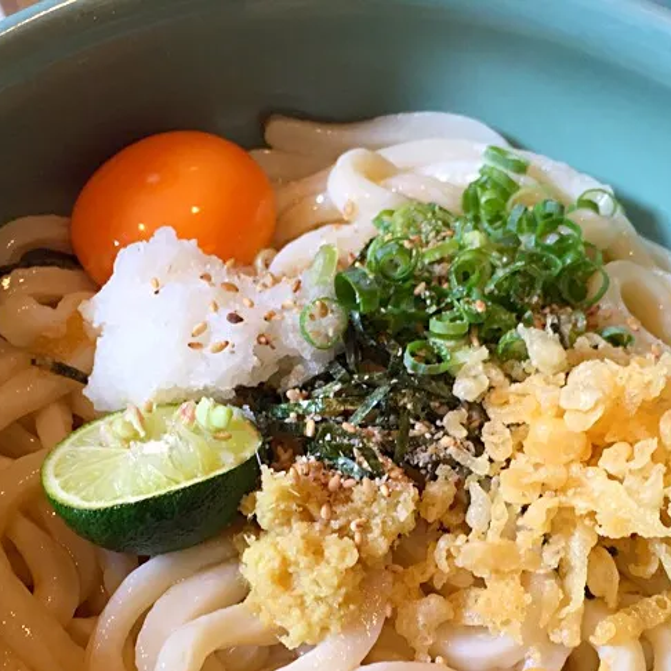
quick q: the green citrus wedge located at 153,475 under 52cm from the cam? Yep.
